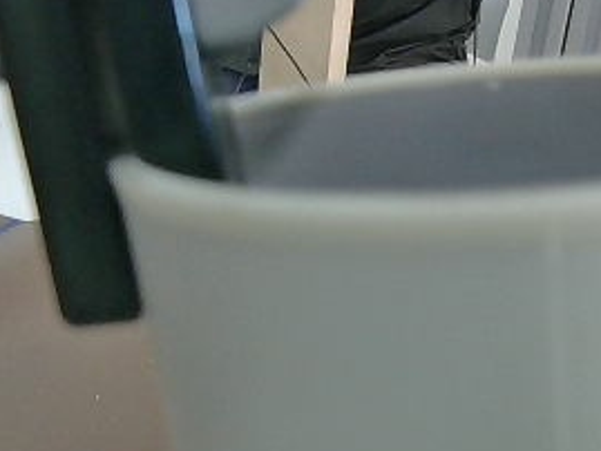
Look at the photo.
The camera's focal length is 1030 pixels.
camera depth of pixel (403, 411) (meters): 0.107
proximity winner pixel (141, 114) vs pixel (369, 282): pixel (369, 282)
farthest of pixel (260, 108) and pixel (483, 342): pixel (260, 108)
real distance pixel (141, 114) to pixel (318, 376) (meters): 0.038
